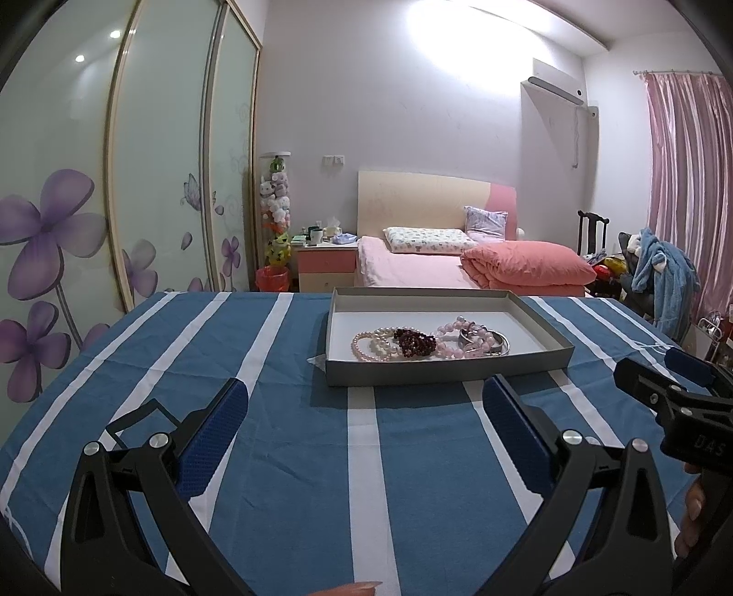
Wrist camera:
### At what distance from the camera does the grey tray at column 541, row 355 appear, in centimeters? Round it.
29 cm

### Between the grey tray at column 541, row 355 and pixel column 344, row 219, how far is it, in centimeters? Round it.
215 cm

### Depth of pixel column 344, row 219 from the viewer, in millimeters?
2286 mm

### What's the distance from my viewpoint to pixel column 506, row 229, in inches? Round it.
92 in

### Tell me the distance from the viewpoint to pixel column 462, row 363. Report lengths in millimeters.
287 mm

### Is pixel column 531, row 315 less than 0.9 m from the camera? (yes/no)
Yes

